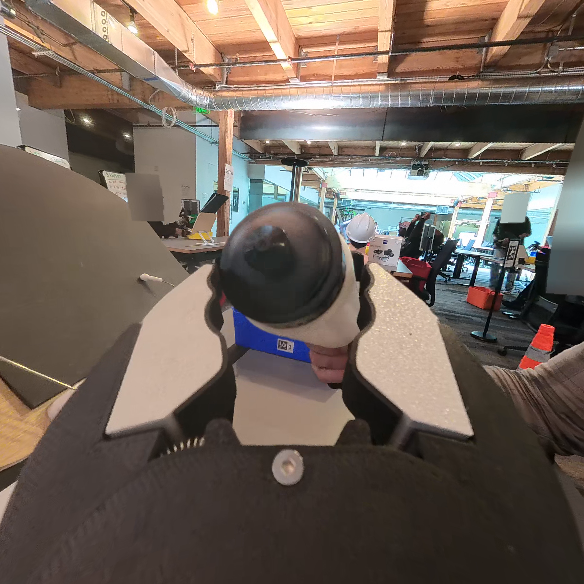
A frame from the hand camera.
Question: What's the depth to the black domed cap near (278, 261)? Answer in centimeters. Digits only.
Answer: 11.7

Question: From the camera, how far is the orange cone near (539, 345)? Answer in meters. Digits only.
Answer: 1.203

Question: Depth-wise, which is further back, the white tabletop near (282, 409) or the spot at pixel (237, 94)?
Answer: spot at pixel (237, 94)

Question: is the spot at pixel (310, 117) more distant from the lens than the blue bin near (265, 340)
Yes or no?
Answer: Yes.

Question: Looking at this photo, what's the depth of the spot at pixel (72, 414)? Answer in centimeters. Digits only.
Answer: 6.2

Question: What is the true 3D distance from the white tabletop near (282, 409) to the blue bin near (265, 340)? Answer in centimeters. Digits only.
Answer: 19.9

